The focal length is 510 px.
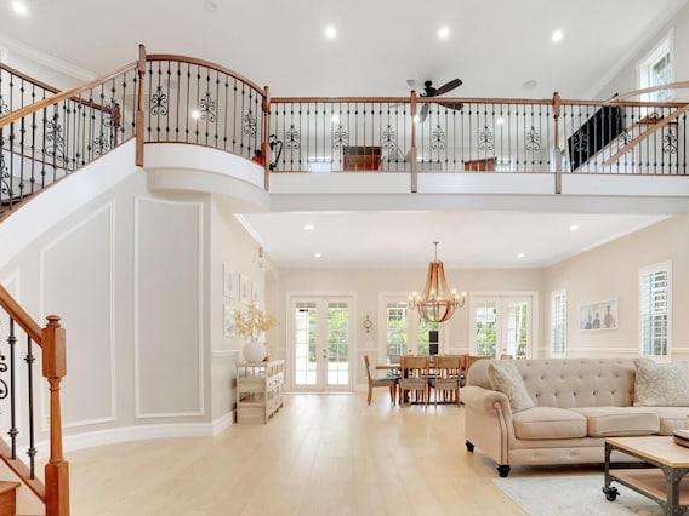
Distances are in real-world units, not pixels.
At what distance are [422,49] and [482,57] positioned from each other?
102 centimetres

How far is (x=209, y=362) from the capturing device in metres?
5.93

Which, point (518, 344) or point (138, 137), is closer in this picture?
point (138, 137)

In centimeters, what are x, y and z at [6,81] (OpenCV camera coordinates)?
(-462, -241, 697)

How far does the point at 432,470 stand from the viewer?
14.7 ft

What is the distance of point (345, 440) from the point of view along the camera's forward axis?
5.82 m

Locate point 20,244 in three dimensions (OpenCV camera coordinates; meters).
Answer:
(-2.87, -0.12, 4.51)

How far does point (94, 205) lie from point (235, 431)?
122 inches

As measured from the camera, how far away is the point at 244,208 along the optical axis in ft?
21.4

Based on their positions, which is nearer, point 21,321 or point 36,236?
point 21,321

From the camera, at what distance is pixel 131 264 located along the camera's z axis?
574 cm

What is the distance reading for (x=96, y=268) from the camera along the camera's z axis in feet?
17.8

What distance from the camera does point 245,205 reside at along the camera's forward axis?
636 centimetres

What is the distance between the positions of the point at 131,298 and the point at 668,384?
562cm

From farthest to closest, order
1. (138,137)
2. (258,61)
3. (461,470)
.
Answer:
(258,61)
(138,137)
(461,470)

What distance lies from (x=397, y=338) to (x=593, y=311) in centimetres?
436

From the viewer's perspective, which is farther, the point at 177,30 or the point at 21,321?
the point at 177,30

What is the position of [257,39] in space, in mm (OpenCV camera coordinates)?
(-1268, -3201, 7427)

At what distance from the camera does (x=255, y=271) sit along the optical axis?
8.73 m

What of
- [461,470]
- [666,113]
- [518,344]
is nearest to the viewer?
[461,470]

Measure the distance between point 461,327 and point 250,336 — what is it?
5924 millimetres

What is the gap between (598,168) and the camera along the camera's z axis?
8345 millimetres

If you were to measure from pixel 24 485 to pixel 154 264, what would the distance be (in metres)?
3.40
